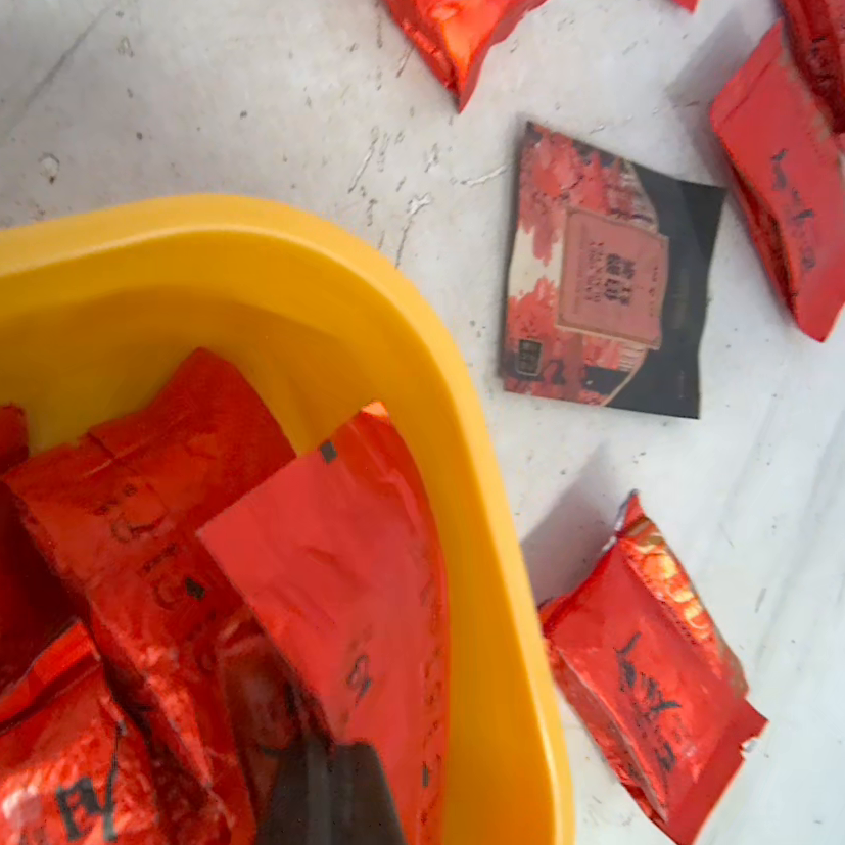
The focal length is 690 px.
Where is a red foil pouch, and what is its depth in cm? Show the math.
Location: (644, 663)
Endpoints: (582, 719), (719, 634)
Apparent size = √((719 - 582)² + (719 - 634)²) = 161 px
Real size ≈ 5.3 cm
Distance from the camera = focal length · real size / apparent size = 690 · 5.3 / 161 = 22.7 cm
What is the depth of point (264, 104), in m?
0.180
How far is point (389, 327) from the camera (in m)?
0.126
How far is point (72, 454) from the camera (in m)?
0.144
